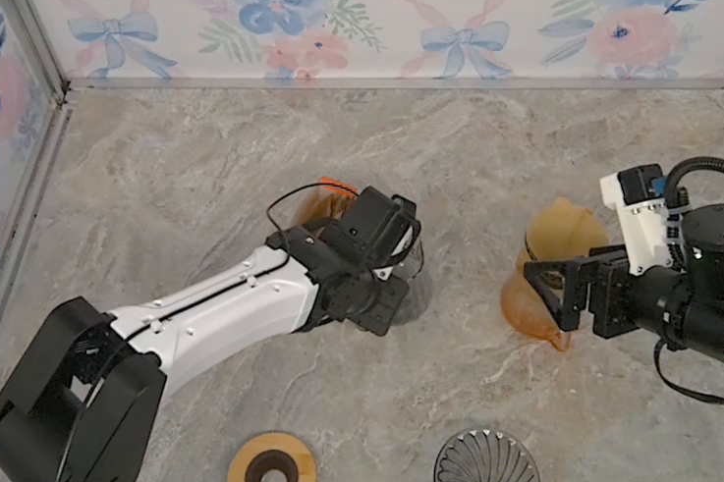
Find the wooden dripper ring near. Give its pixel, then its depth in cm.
(271, 477), 83.8 cm
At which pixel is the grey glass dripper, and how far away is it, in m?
(486, 480), 0.816 m
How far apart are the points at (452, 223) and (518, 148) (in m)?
0.19
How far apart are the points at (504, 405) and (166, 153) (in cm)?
62.6
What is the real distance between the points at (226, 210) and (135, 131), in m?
0.23
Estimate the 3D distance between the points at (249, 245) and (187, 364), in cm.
54.4
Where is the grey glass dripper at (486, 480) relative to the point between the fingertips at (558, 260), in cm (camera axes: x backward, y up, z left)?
-8.2, -25.6, 5.8
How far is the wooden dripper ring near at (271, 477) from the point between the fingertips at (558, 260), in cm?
41.2
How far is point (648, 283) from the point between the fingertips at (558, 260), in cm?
11.9
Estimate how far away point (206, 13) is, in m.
1.18
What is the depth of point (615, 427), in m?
0.88
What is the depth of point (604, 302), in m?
0.62
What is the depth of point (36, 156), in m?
1.21
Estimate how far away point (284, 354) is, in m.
0.94
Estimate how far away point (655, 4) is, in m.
1.18
